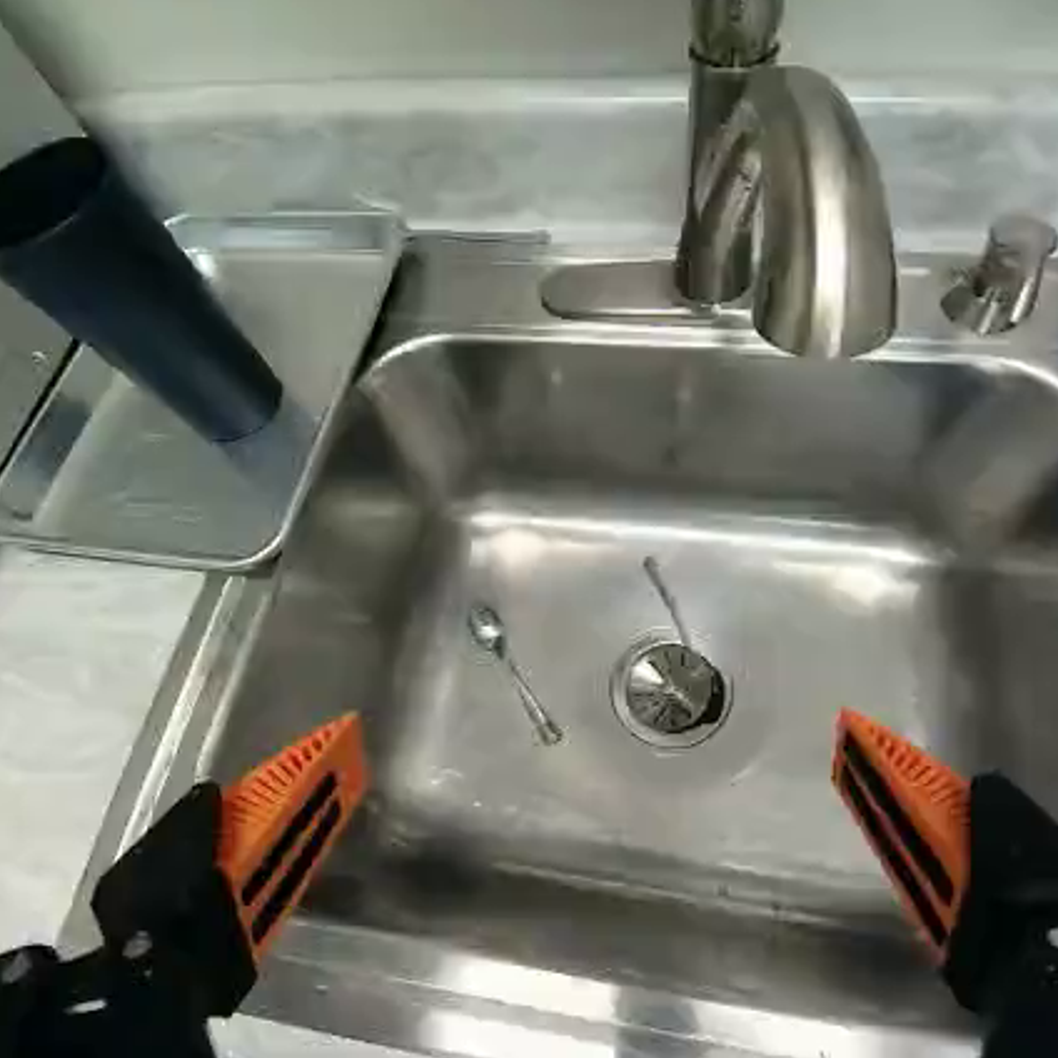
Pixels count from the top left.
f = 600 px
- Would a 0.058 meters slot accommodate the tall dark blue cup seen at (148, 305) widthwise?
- no
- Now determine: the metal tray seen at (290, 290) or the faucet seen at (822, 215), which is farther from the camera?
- the metal tray
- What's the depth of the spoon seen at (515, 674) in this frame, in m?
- approx. 0.573 meters
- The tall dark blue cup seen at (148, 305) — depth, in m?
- approx. 0.337 meters
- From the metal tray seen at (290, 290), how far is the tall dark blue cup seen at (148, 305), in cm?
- approx. 17.9 centimeters
